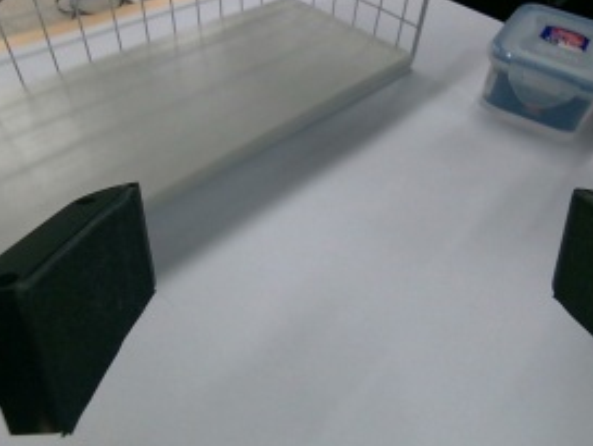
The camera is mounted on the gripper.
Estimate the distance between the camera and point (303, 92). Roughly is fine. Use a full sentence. The image puts point (303, 92) at a depth of 353 mm.
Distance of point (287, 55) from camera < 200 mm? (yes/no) No.
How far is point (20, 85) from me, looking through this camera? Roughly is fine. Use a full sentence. The image puts point (20, 85) at a depth of 338 mm.
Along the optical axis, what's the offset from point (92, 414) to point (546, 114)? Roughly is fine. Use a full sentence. Point (546, 114) is farther from the camera than point (92, 414) by 158 mm.
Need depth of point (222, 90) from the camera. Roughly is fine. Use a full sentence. The camera is separated from point (222, 90) by 349 mm.
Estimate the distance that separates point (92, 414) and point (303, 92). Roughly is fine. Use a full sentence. Taking depth into account, point (92, 414) and point (303, 92) are 251 mm apart.
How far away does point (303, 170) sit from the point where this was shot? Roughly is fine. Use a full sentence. Point (303, 170) is at a depth of 314 mm.
